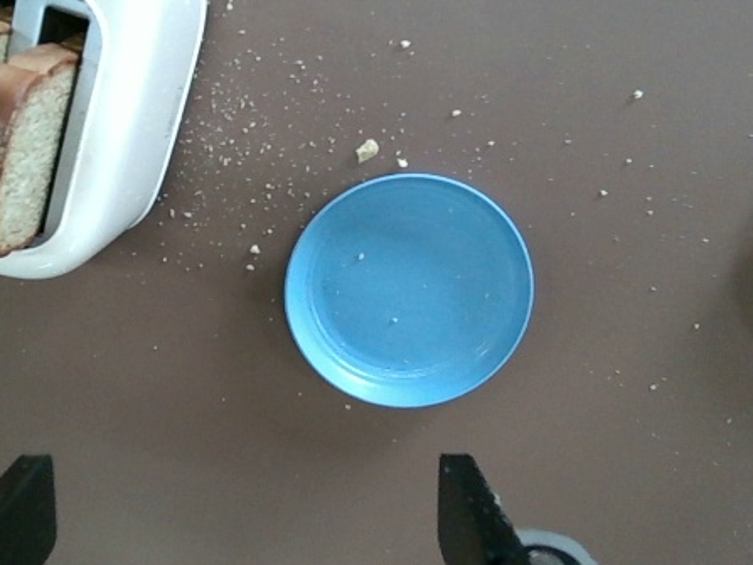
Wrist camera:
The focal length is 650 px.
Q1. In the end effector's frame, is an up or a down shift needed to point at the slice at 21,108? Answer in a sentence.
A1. In the gripper's own frame, pointing straight at the slice at 21,108 requires the gripper to move up.

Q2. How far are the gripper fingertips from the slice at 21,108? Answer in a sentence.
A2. The slice at 21,108 sits 20.6 cm from the gripper's fingertips.

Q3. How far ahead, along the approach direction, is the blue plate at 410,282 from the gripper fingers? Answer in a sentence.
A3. Counting only the direction the gripper points, the blue plate is ahead of the jaw tips by 37.1 cm.

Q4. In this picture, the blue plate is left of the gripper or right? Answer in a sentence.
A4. Measured against the claw, the blue plate lies right.

